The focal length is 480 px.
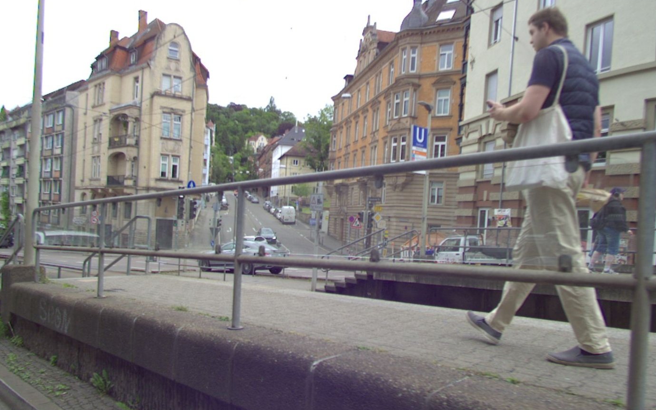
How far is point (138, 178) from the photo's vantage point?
42463 mm

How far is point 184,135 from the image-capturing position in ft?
139

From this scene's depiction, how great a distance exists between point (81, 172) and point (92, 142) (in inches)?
225

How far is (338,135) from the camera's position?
5813 centimetres

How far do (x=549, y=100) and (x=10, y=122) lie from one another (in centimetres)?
8959

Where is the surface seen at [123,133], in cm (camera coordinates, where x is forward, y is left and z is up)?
(4506, 1984, 673)

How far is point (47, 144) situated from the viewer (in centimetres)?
5878

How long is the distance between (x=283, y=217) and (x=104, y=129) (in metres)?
31.5

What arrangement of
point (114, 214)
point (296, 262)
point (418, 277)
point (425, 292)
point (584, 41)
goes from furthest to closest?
point (114, 214)
point (296, 262)
point (425, 292)
point (418, 277)
point (584, 41)

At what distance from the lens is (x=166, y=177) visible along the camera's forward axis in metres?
41.9

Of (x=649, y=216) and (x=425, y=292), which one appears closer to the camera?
(x=649, y=216)

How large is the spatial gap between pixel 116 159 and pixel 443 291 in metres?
42.1

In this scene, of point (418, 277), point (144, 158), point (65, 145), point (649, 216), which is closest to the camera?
point (649, 216)

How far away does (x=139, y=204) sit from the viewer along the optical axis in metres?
42.3

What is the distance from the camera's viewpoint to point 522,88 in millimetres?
2514

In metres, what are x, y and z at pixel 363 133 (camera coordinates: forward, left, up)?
(48.82, -3.52, 6.98)

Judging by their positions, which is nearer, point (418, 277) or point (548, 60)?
point (548, 60)

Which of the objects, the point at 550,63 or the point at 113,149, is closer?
the point at 550,63

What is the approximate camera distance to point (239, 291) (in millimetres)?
13499

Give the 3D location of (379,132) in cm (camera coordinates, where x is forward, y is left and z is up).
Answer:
(4327, -456, 624)

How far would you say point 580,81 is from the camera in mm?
2273

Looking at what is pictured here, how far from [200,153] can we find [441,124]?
2471 centimetres

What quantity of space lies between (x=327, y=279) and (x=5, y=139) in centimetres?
7822
